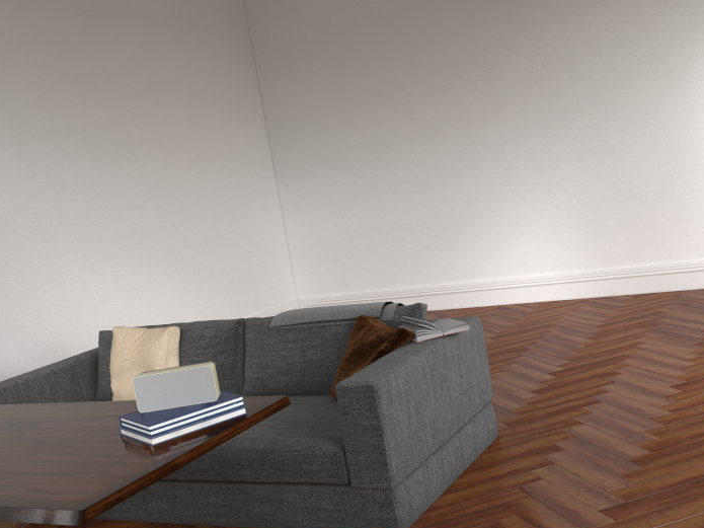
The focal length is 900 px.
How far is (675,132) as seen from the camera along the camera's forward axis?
298 inches

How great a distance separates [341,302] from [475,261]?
5.07 feet

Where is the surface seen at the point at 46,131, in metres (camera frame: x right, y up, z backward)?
(-2.32, 1.00, -6.84)

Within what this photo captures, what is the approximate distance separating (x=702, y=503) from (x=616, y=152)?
191 inches

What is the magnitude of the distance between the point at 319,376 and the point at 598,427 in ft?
4.75

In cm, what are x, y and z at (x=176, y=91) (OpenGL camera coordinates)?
(-160, 157, -823)

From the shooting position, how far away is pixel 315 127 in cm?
917

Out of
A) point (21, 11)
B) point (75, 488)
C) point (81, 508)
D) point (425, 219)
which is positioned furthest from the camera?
point (425, 219)

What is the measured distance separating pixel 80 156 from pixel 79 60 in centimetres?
78

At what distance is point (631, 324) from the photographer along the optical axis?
674cm

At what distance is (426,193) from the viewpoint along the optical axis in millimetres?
8716

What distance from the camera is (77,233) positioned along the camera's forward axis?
7002 millimetres

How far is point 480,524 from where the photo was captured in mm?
3610

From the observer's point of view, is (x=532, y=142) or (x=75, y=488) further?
(x=532, y=142)

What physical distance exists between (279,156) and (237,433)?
677 centimetres

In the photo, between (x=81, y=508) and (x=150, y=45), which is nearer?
(x=81, y=508)

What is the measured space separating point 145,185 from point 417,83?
9.00ft

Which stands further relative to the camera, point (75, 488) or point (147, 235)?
point (147, 235)

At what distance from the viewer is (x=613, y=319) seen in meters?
7.03

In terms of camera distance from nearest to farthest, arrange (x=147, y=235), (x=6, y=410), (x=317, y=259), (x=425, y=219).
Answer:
(x=6, y=410), (x=147, y=235), (x=425, y=219), (x=317, y=259)

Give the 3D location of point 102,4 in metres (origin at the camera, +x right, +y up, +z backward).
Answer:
(-2.07, 2.15, -7.52)

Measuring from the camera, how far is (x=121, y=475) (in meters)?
2.54

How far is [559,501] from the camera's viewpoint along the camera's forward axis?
12.2ft
